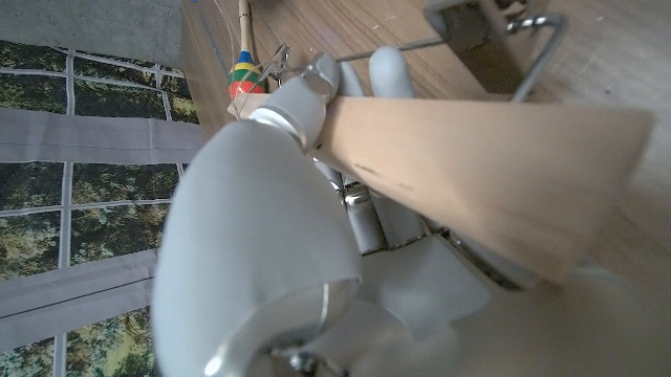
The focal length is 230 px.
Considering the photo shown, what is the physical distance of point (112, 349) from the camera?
1.184 feet

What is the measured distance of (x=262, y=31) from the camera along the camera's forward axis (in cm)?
37.7

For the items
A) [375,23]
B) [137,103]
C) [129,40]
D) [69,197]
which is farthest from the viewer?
[129,40]

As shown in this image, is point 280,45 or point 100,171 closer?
point 280,45

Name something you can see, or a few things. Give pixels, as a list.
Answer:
- flat wooden bar [482, 172]
- metal clip bar [543, 56]

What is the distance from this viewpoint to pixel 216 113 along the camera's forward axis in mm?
593

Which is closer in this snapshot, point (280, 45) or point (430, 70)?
point (430, 70)

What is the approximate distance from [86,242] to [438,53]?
0.606 metres

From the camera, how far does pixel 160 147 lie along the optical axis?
624 mm

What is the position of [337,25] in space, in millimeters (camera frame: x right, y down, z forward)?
(7, -168, 252)

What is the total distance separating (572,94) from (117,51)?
3.598ft

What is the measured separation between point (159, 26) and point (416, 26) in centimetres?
94.5

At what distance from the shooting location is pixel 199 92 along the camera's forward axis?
0.698 m

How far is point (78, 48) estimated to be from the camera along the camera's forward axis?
677mm

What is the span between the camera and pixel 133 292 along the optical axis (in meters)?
0.412

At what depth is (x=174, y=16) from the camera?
30.24 inches

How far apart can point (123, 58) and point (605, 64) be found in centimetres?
106.9

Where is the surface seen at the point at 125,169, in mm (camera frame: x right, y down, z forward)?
(-478, -54, 543)
